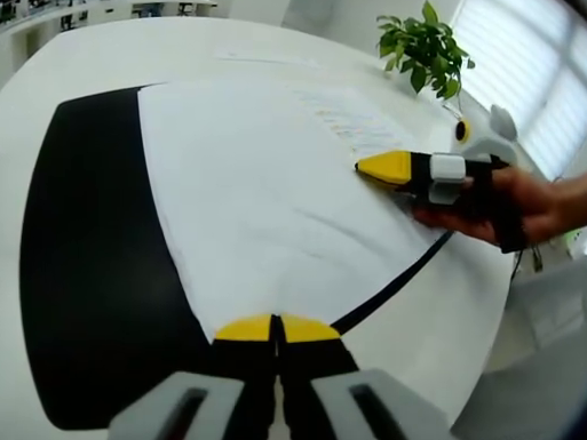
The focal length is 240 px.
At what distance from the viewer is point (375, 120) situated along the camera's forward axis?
13.46 inches

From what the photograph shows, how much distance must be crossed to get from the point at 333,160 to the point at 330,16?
3.247 m

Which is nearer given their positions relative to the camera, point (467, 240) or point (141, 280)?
point (141, 280)

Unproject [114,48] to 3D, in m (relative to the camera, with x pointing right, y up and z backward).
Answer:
(-0.347, 0.337, -0.284)

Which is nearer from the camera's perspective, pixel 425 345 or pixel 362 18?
pixel 425 345

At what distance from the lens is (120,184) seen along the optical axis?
0.139 meters

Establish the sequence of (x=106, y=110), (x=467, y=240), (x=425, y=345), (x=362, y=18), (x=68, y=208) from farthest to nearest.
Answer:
(x=362, y=18) → (x=467, y=240) → (x=106, y=110) → (x=425, y=345) → (x=68, y=208)

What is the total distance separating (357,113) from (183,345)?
355mm

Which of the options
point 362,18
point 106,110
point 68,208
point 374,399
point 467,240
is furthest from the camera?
point 362,18

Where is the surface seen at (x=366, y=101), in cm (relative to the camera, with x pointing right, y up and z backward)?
(15.2, 23.6, -42.8)

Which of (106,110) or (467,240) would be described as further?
(467,240)

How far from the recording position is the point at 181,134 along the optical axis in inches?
7.37

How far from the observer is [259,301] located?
4.96 inches

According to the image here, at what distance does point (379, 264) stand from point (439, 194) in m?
0.088

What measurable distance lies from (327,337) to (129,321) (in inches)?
3.86

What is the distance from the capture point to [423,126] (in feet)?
1.618

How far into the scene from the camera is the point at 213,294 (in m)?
0.120

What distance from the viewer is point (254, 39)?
515mm

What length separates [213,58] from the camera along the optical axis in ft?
1.099

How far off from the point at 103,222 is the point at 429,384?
254 mm

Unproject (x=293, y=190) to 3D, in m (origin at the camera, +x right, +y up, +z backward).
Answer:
(0.000, 0.023, -0.186)

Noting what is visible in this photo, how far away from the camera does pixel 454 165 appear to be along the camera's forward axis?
16.7 centimetres

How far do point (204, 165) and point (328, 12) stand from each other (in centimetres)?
333.9
